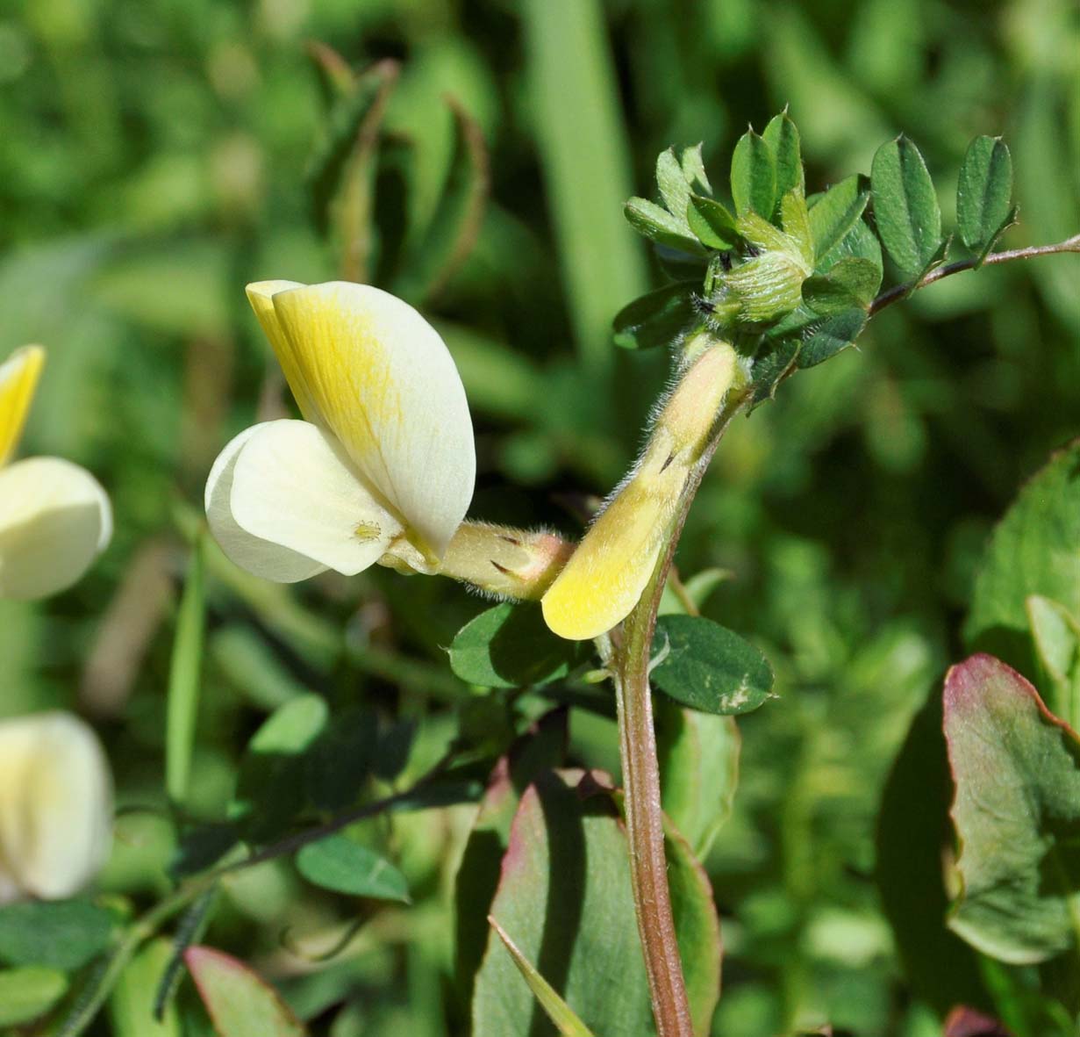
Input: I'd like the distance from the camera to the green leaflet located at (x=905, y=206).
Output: 15.8cm
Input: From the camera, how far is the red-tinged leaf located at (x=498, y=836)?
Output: 16.9cm
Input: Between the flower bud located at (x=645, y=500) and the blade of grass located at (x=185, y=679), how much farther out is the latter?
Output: 6.1cm
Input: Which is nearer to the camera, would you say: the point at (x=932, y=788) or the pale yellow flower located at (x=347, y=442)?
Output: The pale yellow flower located at (x=347, y=442)
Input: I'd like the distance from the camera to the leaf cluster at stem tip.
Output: 15.0cm
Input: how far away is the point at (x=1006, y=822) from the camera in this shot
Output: 16.4cm
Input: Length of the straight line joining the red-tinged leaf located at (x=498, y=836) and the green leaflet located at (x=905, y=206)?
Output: 6.0cm
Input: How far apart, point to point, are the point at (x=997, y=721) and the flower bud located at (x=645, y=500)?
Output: 3.5cm
